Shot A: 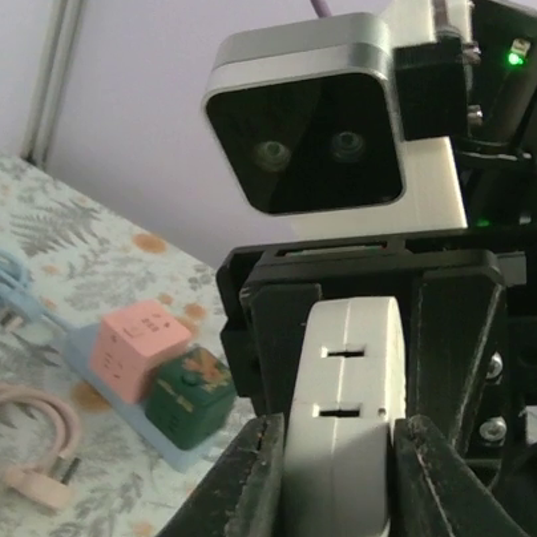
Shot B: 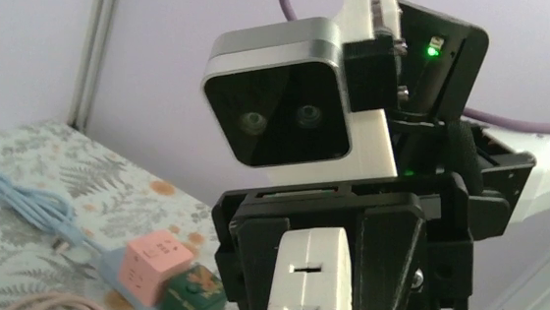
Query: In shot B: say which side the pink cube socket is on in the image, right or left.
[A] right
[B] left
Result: [B]
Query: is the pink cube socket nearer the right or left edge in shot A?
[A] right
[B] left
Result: [B]
